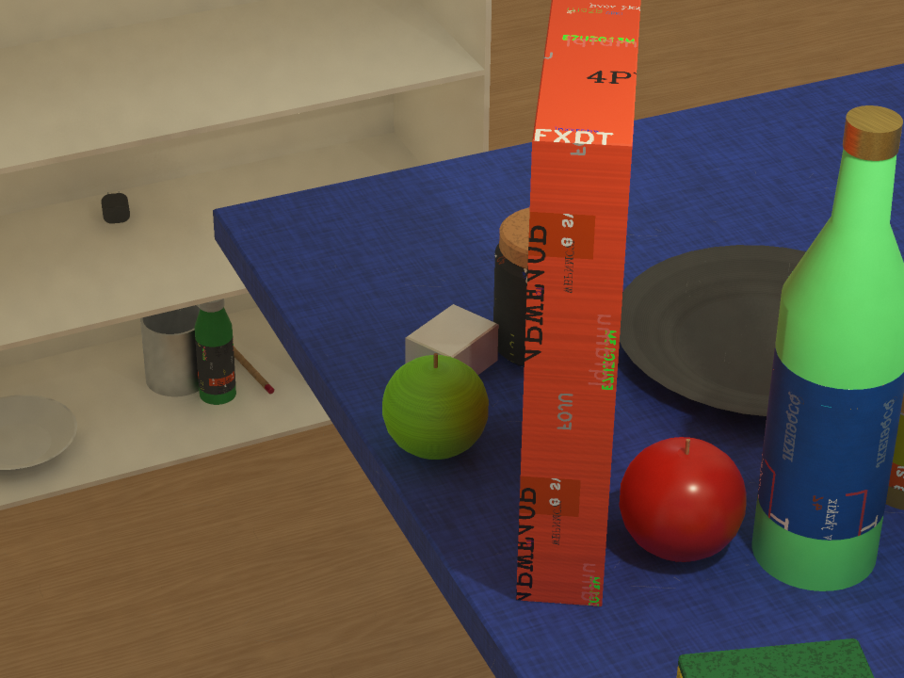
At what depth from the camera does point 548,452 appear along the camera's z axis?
1188 mm

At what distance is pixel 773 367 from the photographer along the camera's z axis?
1.217 metres

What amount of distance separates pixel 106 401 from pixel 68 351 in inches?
4.71

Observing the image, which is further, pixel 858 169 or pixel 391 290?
pixel 391 290

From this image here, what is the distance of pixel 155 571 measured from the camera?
2289 millimetres

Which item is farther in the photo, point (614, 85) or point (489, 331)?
point (489, 331)

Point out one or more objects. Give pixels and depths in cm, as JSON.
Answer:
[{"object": "box", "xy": [575, 296], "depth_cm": 112.6}]

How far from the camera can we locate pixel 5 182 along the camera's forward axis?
8.038ft

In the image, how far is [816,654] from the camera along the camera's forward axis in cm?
116.7

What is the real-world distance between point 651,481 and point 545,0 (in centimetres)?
229.5

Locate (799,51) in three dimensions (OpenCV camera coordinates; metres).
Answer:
(0.546, -0.452, 3.312)

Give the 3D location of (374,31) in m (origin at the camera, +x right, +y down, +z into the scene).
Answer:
(-0.089, -0.350, 2.401)

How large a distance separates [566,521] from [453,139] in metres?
1.293

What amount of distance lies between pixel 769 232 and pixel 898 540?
0.360m

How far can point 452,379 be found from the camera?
1.334 meters

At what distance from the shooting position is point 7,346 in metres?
2.258

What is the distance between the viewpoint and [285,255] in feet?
5.132

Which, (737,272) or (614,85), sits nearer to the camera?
(614,85)
